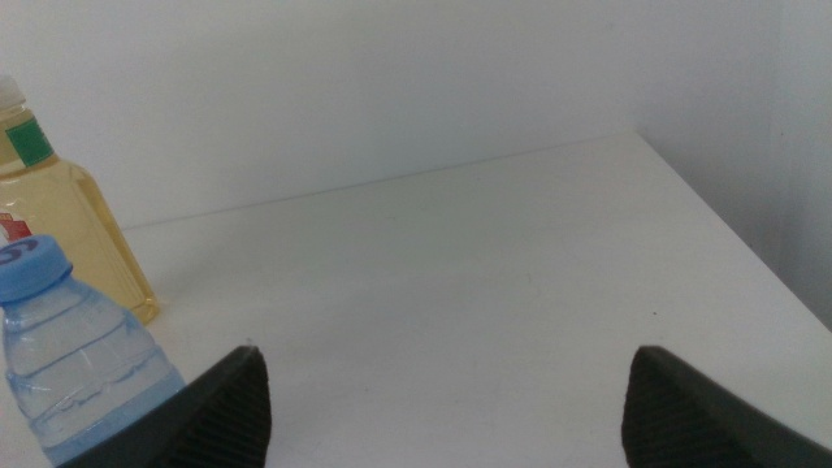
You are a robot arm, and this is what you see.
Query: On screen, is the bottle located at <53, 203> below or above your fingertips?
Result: above
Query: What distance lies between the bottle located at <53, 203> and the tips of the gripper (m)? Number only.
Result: 0.396
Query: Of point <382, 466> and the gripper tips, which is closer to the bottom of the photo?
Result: point <382, 466>
